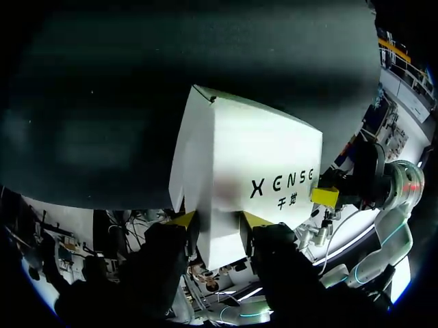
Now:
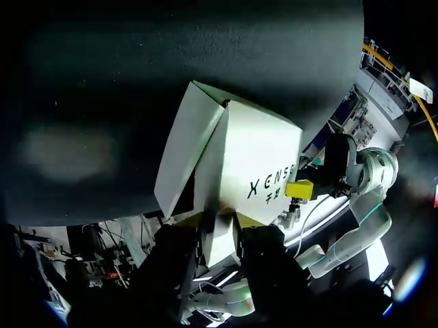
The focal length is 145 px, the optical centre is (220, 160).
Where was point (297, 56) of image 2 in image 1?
[303, 52]
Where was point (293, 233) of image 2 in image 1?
[323, 250]
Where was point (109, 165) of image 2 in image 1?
[127, 156]
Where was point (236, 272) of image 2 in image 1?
[261, 288]
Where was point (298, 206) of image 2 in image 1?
[330, 222]
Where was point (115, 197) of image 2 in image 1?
[133, 189]
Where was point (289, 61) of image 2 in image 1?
[295, 58]
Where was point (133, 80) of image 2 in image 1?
[144, 84]
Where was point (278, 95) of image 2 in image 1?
[292, 94]
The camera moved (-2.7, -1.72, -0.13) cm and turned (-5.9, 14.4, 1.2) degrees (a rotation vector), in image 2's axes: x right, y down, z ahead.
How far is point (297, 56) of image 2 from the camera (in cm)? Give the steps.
Same point in image 1: (303, 52)
Lens distortion: too large to triangulate
Depth by eye: about 12.2 cm
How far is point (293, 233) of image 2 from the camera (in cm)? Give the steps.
Same point in image 1: (323, 250)
Lens distortion: too large to triangulate
Depth by eye: about 370.9 cm
